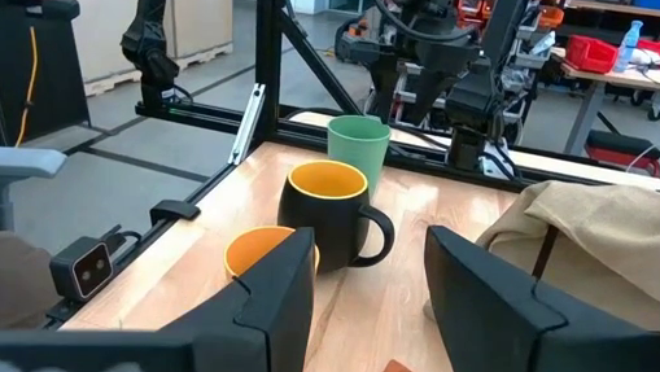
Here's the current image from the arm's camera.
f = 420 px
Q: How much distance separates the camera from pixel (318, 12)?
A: about 18.4 feet
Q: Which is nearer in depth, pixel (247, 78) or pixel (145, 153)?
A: pixel (145, 153)
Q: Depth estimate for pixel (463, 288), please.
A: about 0.3 feet
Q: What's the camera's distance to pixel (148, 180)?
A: about 7.1 feet
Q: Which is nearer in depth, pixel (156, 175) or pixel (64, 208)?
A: pixel (64, 208)
